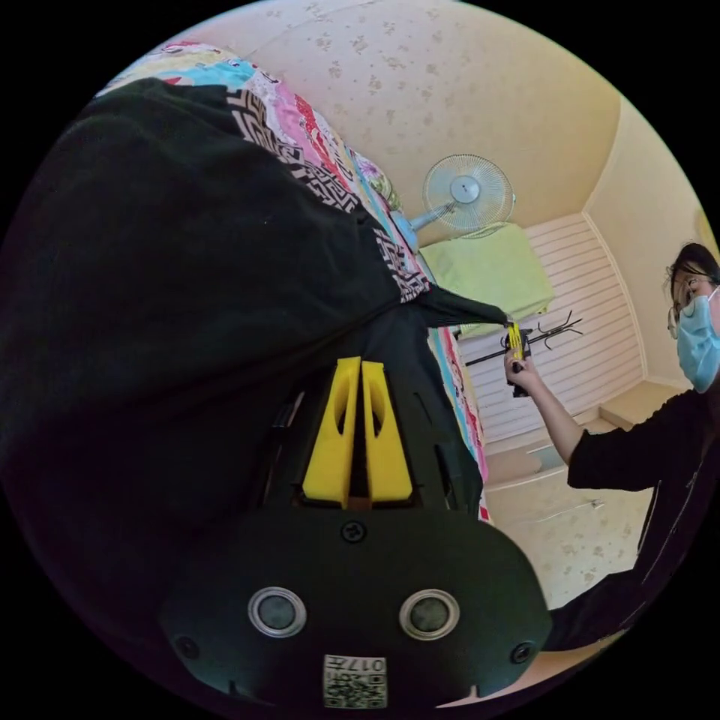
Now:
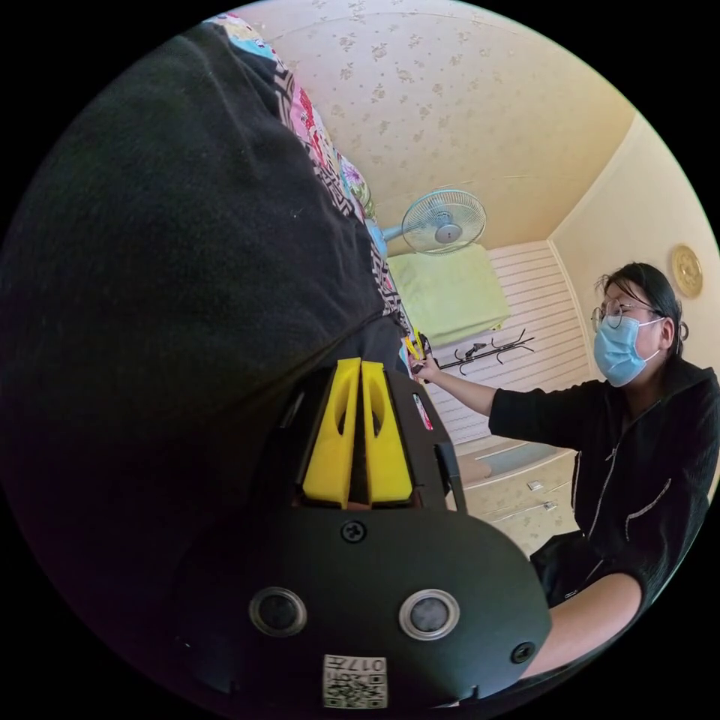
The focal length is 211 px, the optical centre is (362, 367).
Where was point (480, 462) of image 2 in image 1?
[531, 456]
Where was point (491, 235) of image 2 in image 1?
[524, 212]
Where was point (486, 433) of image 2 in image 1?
[537, 425]
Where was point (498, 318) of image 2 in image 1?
[543, 300]
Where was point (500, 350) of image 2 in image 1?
[548, 335]
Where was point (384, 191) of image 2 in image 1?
[406, 180]
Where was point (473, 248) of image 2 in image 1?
[509, 228]
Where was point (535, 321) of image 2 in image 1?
[581, 301]
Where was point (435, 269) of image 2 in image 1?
[472, 254]
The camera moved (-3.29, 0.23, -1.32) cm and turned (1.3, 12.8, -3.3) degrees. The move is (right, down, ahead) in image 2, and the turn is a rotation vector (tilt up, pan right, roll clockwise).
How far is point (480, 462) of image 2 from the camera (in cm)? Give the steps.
Match in image 1: (531, 456)
Lens distortion: too large to triangulate
Estimated depth ≈ 214.6 cm
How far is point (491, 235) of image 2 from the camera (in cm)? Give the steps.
Match in image 1: (524, 212)
Lens distortion: too large to triangulate
Estimated depth ≈ 186.9 cm
